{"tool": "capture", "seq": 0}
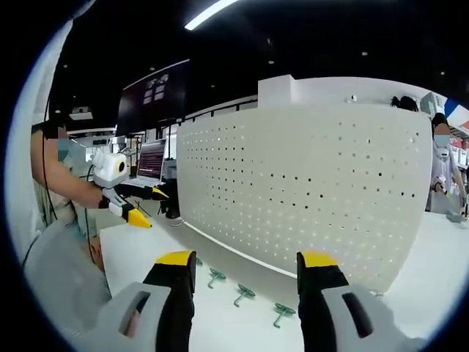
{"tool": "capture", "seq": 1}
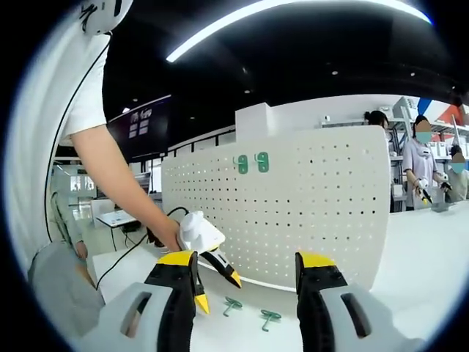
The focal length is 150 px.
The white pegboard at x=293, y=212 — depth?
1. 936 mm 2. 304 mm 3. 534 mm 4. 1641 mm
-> 2
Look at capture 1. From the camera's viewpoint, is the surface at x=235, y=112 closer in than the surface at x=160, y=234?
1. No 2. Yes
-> 1
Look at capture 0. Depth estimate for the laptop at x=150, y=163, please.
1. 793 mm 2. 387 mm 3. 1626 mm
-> 1
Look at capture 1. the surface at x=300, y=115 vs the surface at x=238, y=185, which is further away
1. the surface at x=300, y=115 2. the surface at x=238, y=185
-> 1
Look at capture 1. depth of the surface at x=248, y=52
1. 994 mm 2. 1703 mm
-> 2
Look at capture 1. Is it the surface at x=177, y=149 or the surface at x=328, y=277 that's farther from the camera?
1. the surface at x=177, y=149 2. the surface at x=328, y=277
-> 1
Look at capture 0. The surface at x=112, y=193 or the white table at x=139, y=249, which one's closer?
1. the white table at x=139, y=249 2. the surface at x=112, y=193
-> 2
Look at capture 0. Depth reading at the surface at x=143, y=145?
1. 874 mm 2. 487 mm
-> 1
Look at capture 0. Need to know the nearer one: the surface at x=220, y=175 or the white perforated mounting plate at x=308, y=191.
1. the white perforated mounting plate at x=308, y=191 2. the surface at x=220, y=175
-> 1
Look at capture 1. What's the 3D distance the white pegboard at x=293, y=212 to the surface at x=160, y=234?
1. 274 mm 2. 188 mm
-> 1
